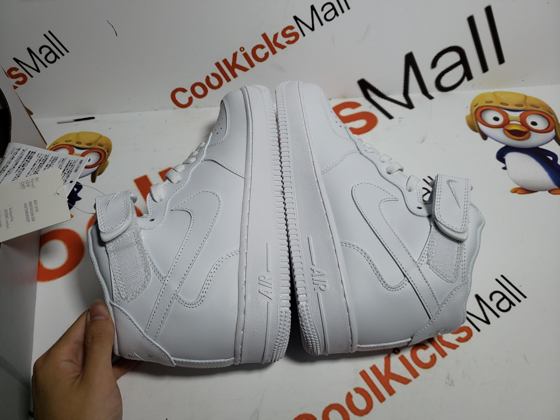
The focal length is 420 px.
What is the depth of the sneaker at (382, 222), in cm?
40.5
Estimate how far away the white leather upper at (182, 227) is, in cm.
39.7
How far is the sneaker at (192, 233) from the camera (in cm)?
39.8
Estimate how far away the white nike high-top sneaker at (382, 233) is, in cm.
40.5
